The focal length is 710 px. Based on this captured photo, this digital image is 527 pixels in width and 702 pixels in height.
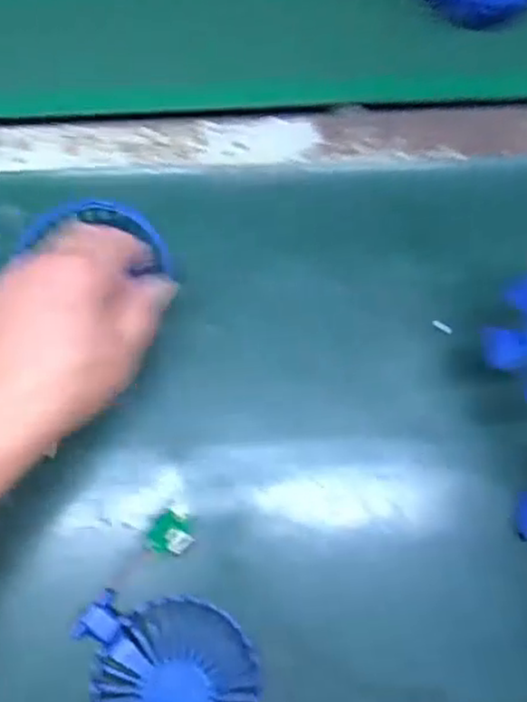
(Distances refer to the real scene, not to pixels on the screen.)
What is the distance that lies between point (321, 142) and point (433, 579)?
27.6cm

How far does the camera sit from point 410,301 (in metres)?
0.437

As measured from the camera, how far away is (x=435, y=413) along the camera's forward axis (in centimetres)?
42.3

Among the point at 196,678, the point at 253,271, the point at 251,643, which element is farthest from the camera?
the point at 253,271

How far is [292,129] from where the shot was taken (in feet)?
1.522

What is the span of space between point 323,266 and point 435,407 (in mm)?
106

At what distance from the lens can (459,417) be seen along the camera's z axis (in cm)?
42.2

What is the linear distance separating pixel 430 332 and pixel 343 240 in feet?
0.252

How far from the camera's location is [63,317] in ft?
1.016

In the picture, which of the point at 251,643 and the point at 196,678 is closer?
the point at 196,678

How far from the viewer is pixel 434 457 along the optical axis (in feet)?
1.378

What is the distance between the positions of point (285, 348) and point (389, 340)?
0.062 meters

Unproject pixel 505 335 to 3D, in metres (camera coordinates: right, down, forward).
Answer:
(0.133, -0.009, 0.402)

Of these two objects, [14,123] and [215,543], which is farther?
[14,123]

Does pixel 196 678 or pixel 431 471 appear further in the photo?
pixel 431 471

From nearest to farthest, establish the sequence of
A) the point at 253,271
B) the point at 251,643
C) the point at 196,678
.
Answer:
1. the point at 196,678
2. the point at 251,643
3. the point at 253,271

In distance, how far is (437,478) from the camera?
0.418 meters

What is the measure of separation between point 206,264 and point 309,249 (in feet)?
0.209

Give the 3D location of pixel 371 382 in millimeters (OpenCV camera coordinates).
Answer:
(63, 19, 424)

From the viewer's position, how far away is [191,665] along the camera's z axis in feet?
1.151

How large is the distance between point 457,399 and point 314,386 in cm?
8.3

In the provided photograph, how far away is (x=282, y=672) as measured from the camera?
15.43 inches

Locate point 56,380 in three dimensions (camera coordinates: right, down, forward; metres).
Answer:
(-0.092, 0.013, 0.308)
